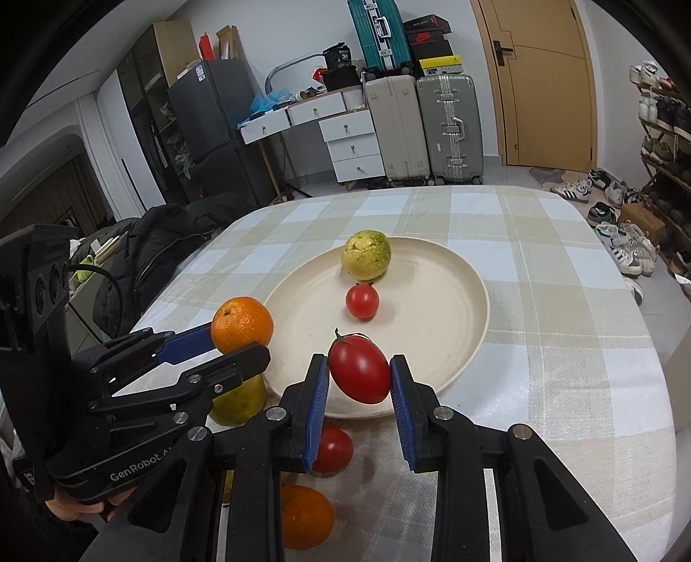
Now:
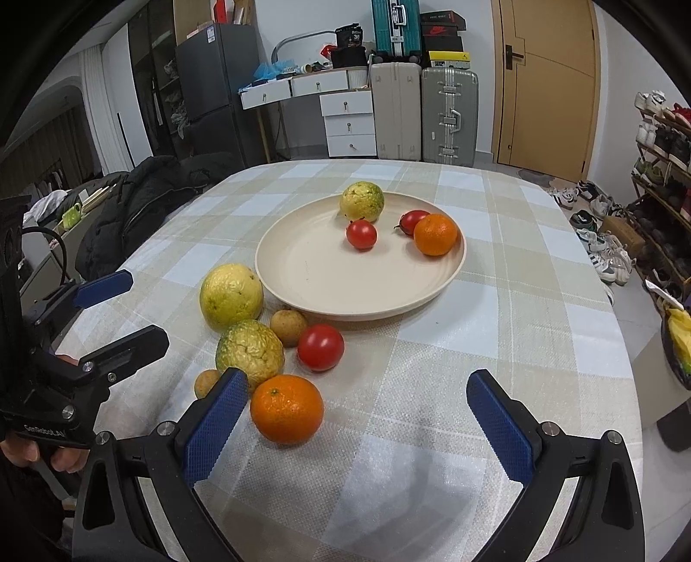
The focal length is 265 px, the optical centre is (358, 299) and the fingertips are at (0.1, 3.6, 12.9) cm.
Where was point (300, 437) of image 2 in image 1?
[313, 543]
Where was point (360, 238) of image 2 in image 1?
[361, 308]
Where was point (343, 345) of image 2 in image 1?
[353, 448]
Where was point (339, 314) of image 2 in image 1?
[346, 416]
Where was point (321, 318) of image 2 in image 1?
[328, 421]
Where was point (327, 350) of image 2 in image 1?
[335, 458]
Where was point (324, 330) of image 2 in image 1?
[330, 435]
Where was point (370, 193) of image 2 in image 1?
[373, 245]
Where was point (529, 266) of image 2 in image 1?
[561, 308]
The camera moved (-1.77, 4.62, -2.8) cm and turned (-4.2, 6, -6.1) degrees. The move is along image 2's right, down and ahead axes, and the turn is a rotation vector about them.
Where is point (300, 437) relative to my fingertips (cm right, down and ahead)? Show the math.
Match in image 1: (313, 543)
Lens distortion: too large to triangulate
Estimated depth ≈ 12.6 cm
Right of the camera ≈ -3.1 cm
Down from the camera ≈ 7.4 cm
From the fingertips = (right, down, depth) − fingertips = (-3.1, 7.4, 12.6) − (0.1, 3.6, 12.9) = (-3.2, 3.8, -0.3) cm
Between the fingers? no
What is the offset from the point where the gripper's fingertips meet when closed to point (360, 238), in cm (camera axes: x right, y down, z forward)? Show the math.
Match in image 1: (361, 308)
Lens distortion: small
Corrected for the turn = (361, 308) rotated by (4.2, -6, 6.1) degrees = (333, 287)
Shift in y = 287 − 238 = 49 px
Pixels from centre = 287 − 299 = -12 px
Depth = (focal length × move down − pixels from centre × move ahead) / shift = (265 × 4.62 − (-12) × (-2.8)) / 49 = (1224.3 − 33.6) / 49 = 1190.7 / 49 = 24.3 cm
Right of the camera ≈ 0.3 cm
Down from the camera ≈ -5.7 cm
From the fingertips = (right, down, depth) − fingertips = (0.3, -5.7, 24.3) − (0.1, 3.6, 12.9) = (0.2, -9.3, 11.4) cm
Between the fingers? no
